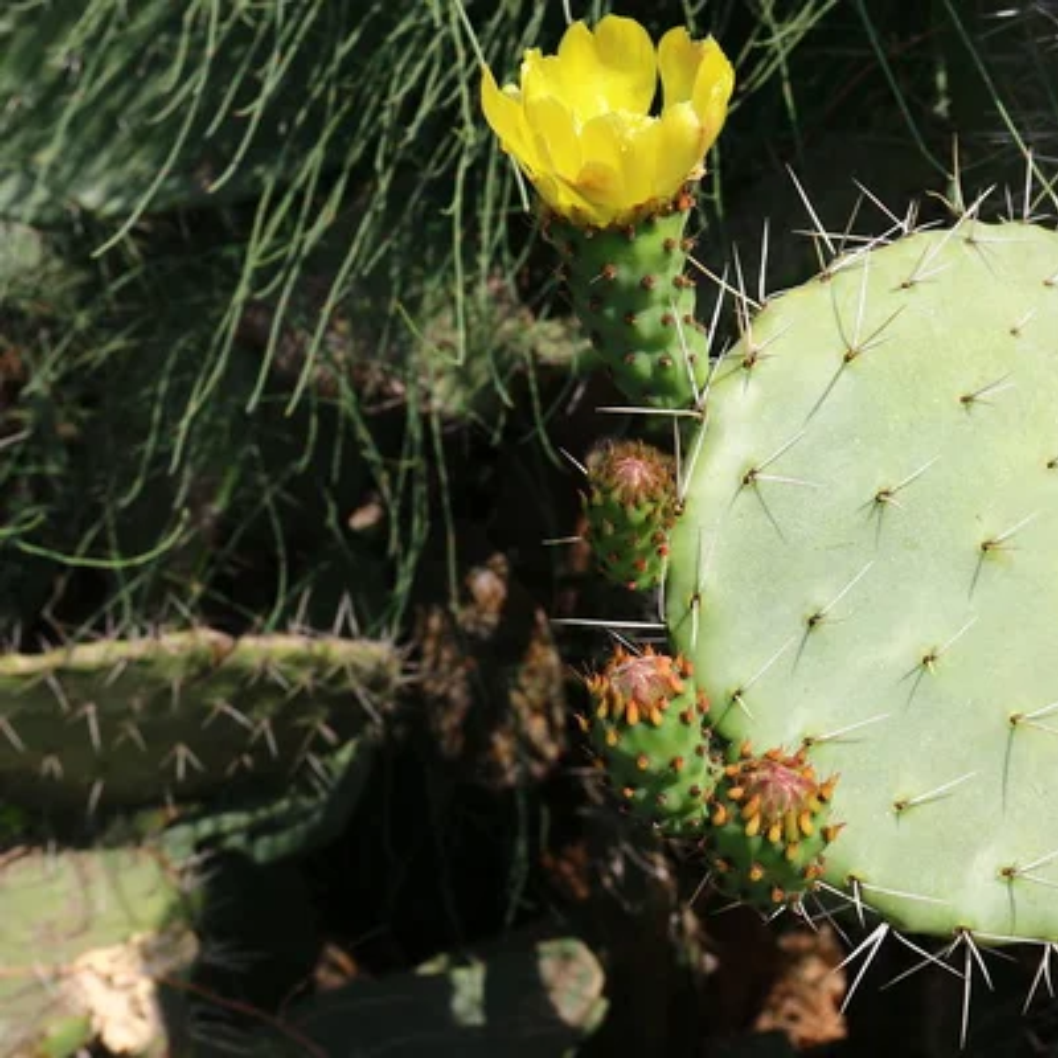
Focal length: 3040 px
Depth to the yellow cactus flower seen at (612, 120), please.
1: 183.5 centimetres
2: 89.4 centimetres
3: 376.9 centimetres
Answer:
2
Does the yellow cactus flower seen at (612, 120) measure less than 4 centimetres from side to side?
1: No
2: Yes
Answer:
1
